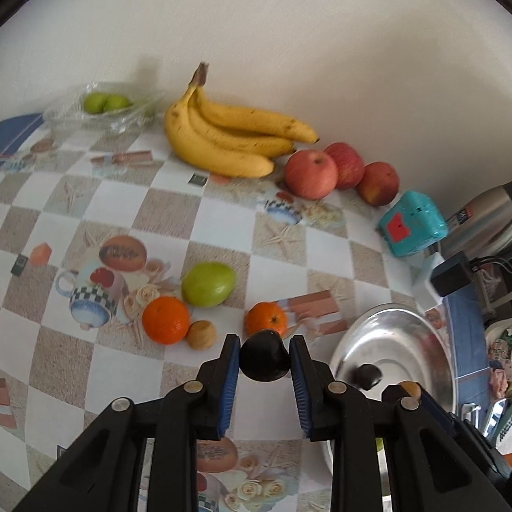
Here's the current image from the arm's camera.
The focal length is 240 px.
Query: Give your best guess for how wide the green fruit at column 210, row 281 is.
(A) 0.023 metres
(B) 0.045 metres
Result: B
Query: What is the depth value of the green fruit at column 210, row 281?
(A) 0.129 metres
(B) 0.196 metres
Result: B
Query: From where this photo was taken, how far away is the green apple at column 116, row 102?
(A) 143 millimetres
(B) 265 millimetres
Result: B
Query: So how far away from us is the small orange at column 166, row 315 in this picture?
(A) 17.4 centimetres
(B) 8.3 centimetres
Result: A
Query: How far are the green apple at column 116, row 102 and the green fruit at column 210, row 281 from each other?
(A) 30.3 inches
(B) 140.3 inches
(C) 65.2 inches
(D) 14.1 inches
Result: D
